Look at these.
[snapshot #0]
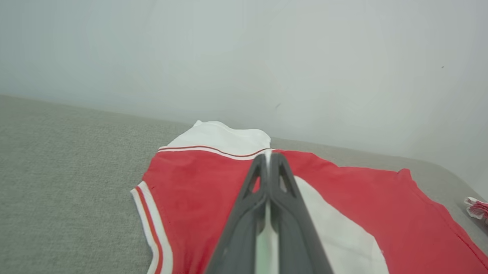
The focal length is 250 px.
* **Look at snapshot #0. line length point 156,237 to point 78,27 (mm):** 396
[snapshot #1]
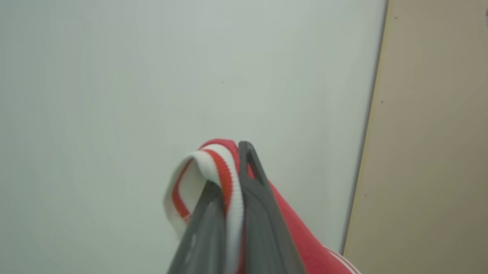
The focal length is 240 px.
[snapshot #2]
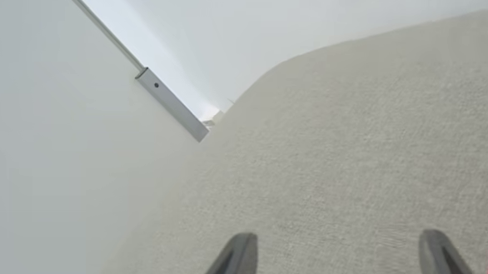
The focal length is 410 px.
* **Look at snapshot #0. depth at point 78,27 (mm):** 420
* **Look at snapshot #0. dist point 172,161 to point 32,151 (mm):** 129
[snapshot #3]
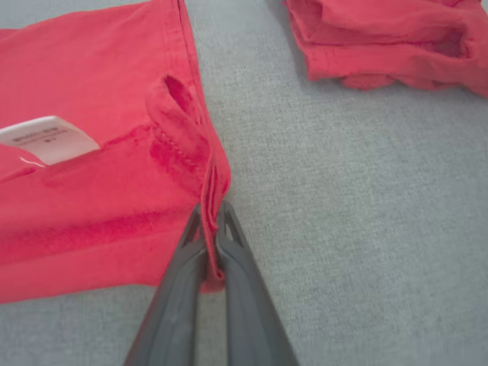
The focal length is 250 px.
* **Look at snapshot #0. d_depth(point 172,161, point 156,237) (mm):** 73
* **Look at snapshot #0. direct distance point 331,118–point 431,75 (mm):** 277
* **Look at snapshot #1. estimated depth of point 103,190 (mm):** 446
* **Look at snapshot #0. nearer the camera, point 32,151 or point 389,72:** point 32,151
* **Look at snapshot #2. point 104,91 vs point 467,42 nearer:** point 467,42
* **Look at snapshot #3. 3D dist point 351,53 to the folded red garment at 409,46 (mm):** 33
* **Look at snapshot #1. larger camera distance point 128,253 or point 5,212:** point 128,253
